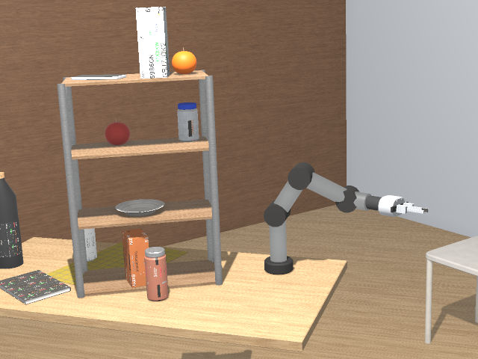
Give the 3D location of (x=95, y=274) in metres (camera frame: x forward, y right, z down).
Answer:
(2.271, -0.446, 0.295)

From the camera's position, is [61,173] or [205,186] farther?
[61,173]

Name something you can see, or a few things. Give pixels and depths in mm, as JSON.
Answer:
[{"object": "jar", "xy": [187, 122], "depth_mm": 2155}, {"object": "box", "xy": [134, 256], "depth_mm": 2128}]

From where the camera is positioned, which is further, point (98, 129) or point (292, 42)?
point (292, 42)

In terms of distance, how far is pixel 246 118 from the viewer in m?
5.387

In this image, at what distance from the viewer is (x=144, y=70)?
6.637 feet

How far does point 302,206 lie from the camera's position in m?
5.846

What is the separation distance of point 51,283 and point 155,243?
293.2 centimetres

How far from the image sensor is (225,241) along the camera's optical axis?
5211 mm

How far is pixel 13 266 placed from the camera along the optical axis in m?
2.380

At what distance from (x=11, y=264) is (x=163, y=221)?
0.612m

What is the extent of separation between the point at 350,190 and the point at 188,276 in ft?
1.838

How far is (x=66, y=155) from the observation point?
6.590 feet

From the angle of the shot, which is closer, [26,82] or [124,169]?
[26,82]

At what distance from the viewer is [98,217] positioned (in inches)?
84.98

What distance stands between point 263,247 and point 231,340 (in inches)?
127.03

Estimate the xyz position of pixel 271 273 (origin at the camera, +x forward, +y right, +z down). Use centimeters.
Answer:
(223.3, 10.0, 28.7)

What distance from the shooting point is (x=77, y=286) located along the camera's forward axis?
2.100m
